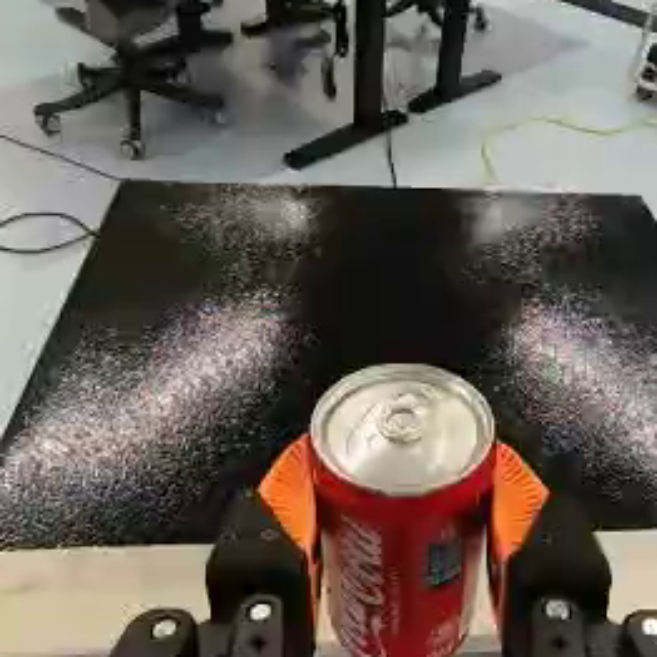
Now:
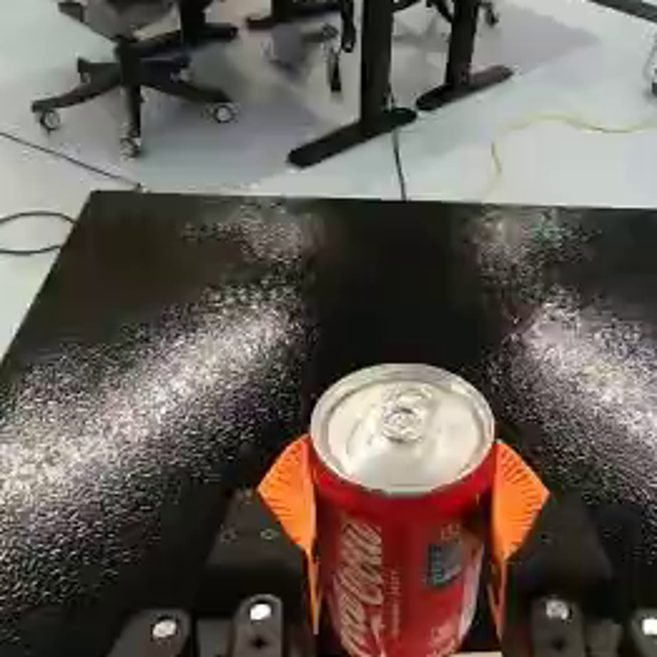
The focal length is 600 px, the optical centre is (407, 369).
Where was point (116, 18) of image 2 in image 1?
[116, 25]
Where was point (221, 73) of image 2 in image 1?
[218, 78]
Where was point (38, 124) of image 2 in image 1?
[40, 127]
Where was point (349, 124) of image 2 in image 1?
[344, 127]
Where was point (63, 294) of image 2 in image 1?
[102, 265]
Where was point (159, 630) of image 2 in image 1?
on the gripper
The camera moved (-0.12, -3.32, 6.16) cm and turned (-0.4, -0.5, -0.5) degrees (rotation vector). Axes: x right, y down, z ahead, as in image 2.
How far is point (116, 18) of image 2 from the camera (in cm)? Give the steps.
In image 1: (116, 25)
Lens distortion: small
With the camera's turn undone = (116, 25) rotated by (0.4, 0.5, 0.5) degrees = (124, 18)
Parallax in x = 124 - 116 = 8 px, too small to triangulate
Estimated depth ~ 181.0 cm
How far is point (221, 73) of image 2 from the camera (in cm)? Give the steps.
In image 1: (218, 78)
Lens distortion: small
With the camera's turn undone = (218, 78) rotated by (0.4, 0.5, 0.5) degrees = (226, 72)
Parallax in x = 226 - 221 = 5 px, too small to triangulate
Estimated depth ~ 244.5 cm
